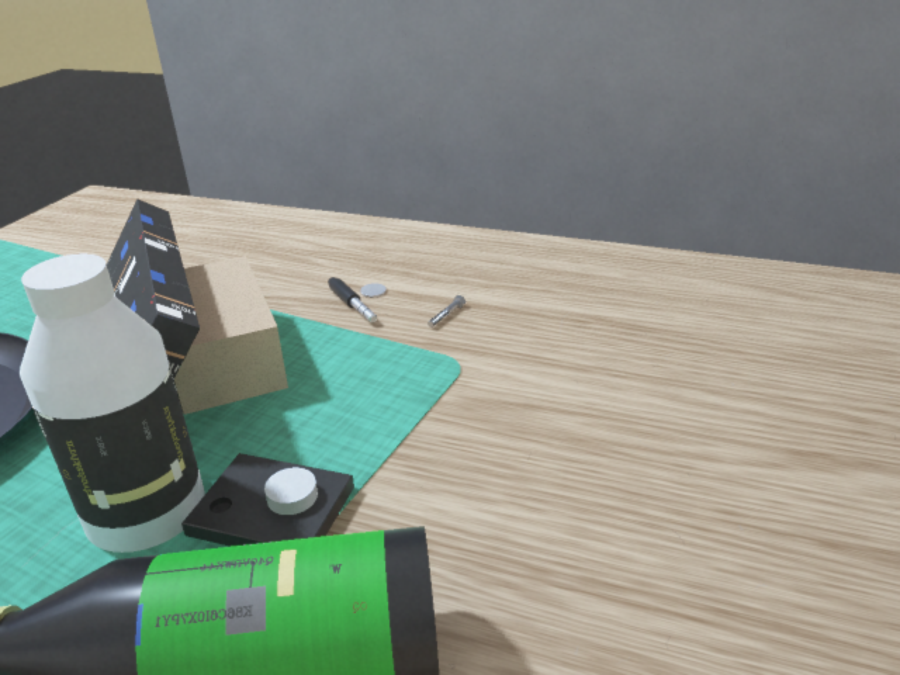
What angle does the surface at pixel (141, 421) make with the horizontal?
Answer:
90 degrees
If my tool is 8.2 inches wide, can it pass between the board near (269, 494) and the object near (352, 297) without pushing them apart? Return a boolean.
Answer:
false
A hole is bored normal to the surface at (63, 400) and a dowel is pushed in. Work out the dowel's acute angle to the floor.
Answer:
1 degree
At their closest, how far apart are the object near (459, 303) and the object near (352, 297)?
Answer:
1.3 inches
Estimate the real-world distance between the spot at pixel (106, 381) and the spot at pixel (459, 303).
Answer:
10.3 inches
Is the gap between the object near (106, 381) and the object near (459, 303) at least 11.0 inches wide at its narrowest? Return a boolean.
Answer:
false
